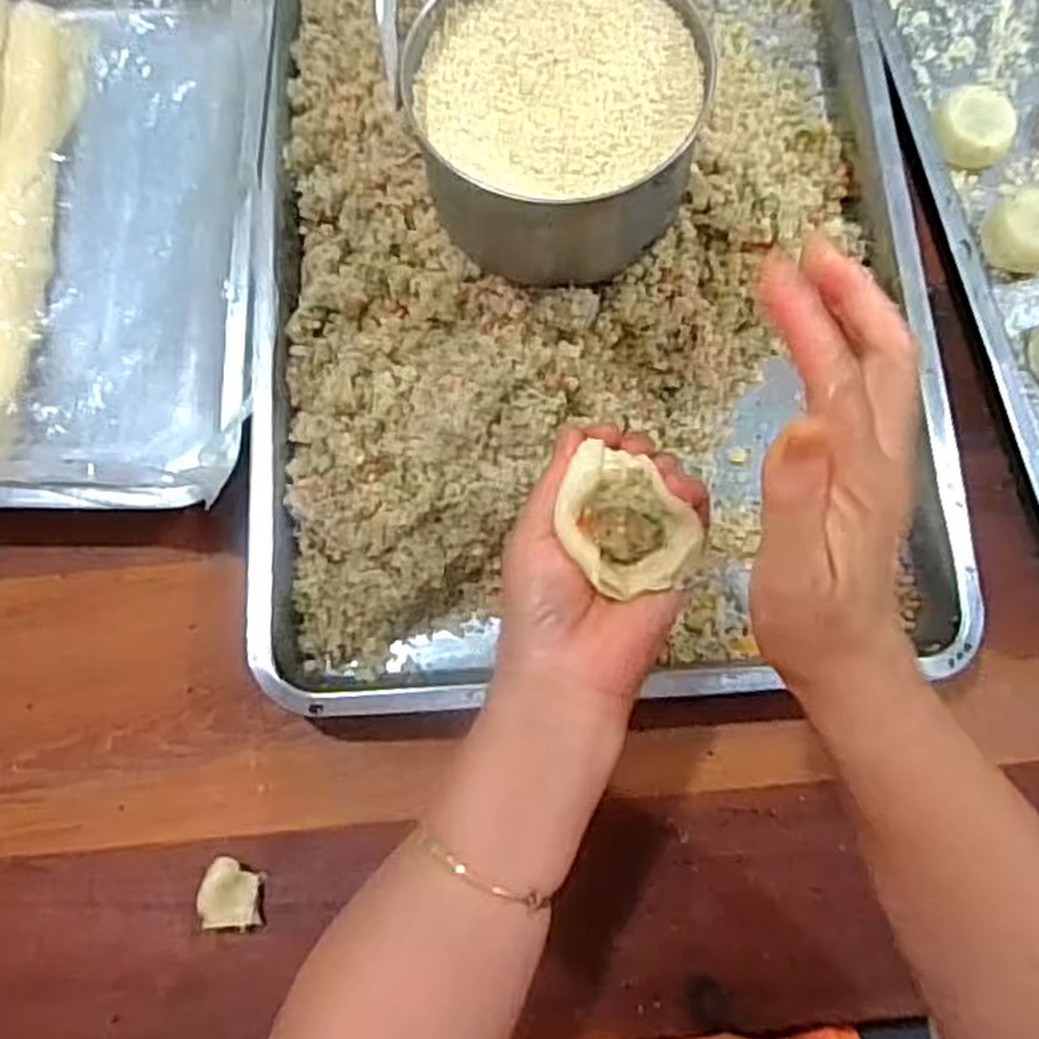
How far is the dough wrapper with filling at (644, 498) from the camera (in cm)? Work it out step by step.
Opposite edges: (571, 456), (681, 587)
Physical size: about 7.4 cm
Size in the image = sqrt((681 - 571)^2 + (587 - 456)^2) = 171 px
Focal length: about 870 px
Depth = focal length * physical size / size in the image = 870 * 7.4 / 171 = 37.6 cm
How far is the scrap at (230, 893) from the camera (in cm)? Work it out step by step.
Opposite edges: (230, 856), (230, 931)
Physical size: about 4.0 cm
Size in the image = 931 - 856 = 75 px
Depth = focal length * physical size / size in the image = 870 * 4.0 / 75 = 46.4 cm
